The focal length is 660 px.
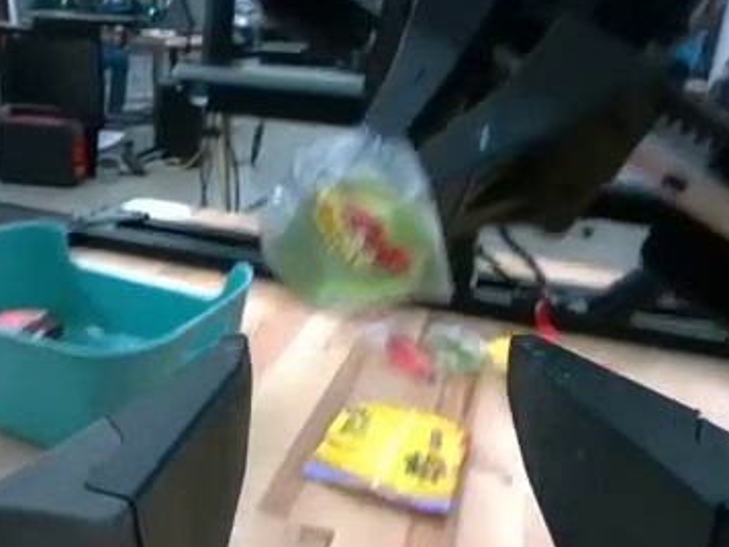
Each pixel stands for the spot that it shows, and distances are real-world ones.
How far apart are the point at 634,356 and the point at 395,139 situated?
43.6cm

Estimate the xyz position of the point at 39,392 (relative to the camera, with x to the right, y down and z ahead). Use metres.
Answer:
(-0.164, 0.060, 0.326)

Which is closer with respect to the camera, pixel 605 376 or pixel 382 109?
pixel 605 376

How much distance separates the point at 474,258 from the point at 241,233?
0.24 m

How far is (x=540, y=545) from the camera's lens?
0.33 metres

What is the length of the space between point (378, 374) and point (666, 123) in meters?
0.33

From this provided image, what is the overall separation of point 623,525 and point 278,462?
31.1 centimetres

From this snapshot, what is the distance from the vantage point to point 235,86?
95.6 centimetres

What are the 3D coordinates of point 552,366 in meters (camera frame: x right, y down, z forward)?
(0.026, 0.013, 0.094)

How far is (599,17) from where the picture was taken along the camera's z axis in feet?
0.56

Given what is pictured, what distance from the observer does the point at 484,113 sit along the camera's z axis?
0.15 metres

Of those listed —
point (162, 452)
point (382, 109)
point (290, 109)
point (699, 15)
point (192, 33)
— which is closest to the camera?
point (162, 452)

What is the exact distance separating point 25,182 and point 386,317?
3.92 m

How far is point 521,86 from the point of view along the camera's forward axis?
155mm

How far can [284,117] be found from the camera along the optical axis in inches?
37.84

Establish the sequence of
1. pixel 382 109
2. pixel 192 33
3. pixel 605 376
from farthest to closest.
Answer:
pixel 192 33 → pixel 382 109 → pixel 605 376

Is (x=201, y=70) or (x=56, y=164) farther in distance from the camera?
(x=56, y=164)

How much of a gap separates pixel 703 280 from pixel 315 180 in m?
0.12

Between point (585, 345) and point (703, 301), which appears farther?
point (585, 345)

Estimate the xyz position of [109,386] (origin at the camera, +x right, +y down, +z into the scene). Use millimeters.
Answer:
(-124, 55, 315)

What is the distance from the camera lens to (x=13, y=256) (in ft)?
1.49

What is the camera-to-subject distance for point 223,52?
99.1cm

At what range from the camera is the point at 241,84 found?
951 millimetres
